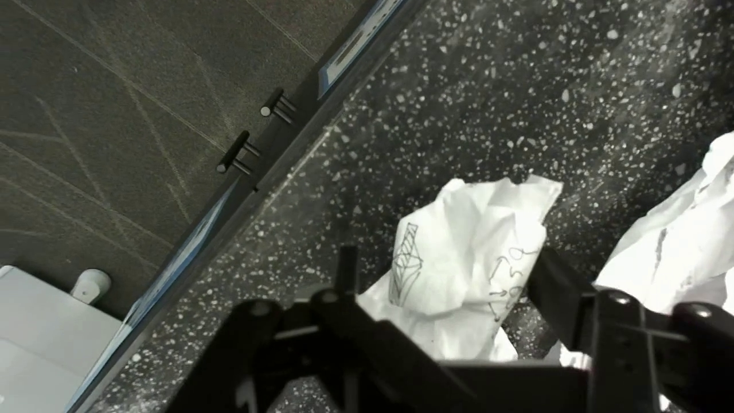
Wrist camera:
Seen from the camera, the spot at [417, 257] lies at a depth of 155 mm.
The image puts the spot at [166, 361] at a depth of 207 mm.
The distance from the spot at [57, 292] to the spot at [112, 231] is 218 mm.
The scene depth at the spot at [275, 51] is 940 mm.
